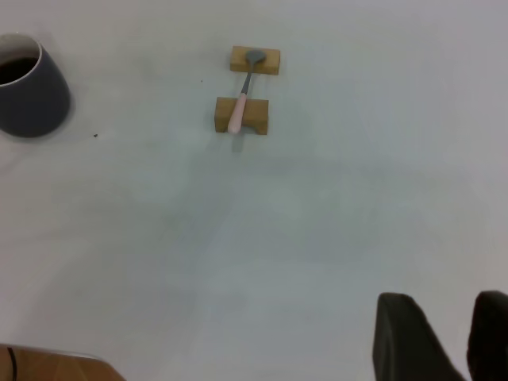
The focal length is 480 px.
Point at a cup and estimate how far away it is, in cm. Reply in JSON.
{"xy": [34, 89], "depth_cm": 50.8}
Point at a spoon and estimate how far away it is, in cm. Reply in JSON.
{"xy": [255, 55], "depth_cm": 59.2}
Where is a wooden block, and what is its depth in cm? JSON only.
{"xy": [239, 63], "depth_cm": 59.2}
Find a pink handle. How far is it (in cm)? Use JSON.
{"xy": [235, 122], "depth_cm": 51.7}
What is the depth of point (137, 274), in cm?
47.4
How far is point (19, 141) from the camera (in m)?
0.55
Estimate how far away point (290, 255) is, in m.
0.48
